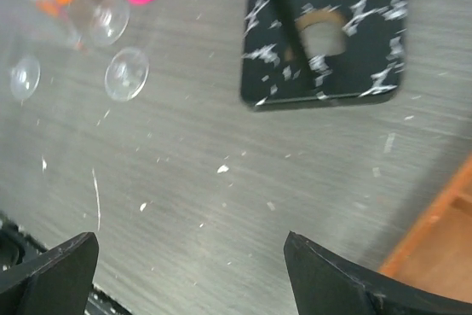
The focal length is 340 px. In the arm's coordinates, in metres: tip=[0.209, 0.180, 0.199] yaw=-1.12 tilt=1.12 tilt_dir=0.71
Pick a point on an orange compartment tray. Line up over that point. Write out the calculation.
Orange compartment tray: at (431, 260)
Spot straight below the gripper: (284, 252)
Gap right in the picture ~ 0.115 m
Gap up in the picture ~ -0.008 m
Picture right, in the arm's axes = (cos(yaw), sin(yaw)) = (cos(-1.12), sin(-1.12)) = (0.436, -0.900)
Picture up, in the arm's axes = (-sin(yaw), cos(yaw)) = (0.900, 0.436)
Move = gap right * picture right + gap up * picture up = 0.115 * (0.436, -0.900) + (-0.008) * (0.900, 0.436) = (0.043, -0.107) m
Goal = tip + move = (0.209, 0.180) + (0.043, -0.107) = (0.252, 0.073) m
Distance to move = sqrt(0.043**2 + (-0.107)**2) = 0.115 m
Lined up before moving (within 0.02 m)? 0.115 >= 0.02, so no
